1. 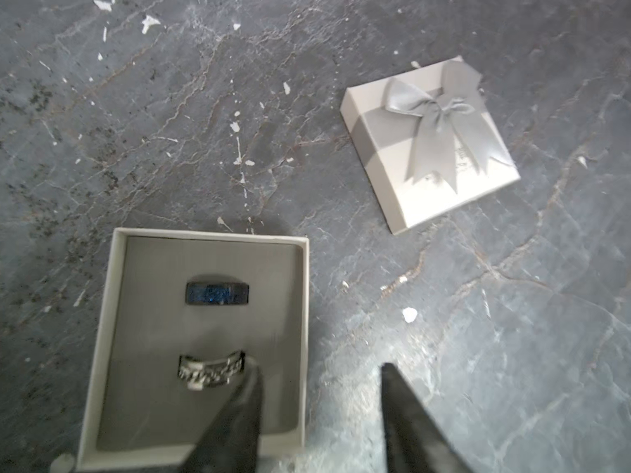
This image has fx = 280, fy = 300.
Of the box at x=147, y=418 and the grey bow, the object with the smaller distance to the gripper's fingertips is the box.
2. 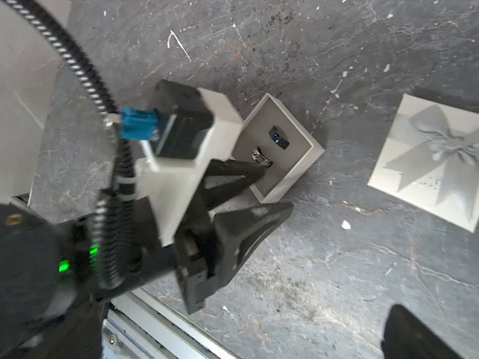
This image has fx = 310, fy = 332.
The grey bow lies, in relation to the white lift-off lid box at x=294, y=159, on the right side of it in the image.
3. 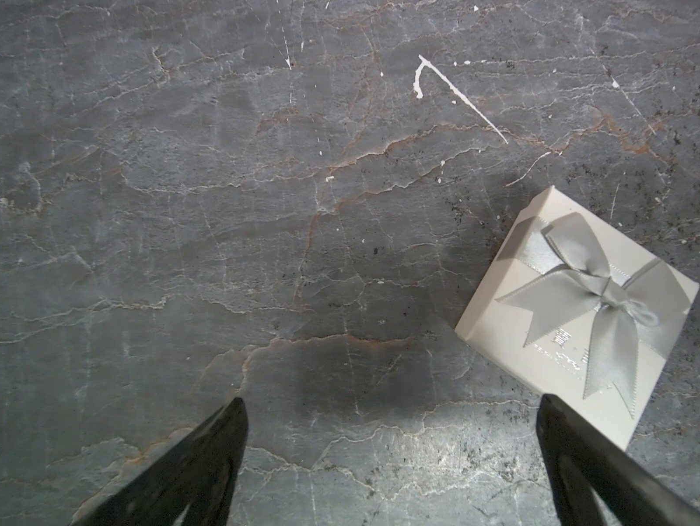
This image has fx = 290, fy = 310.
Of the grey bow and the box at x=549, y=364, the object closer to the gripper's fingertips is the box.
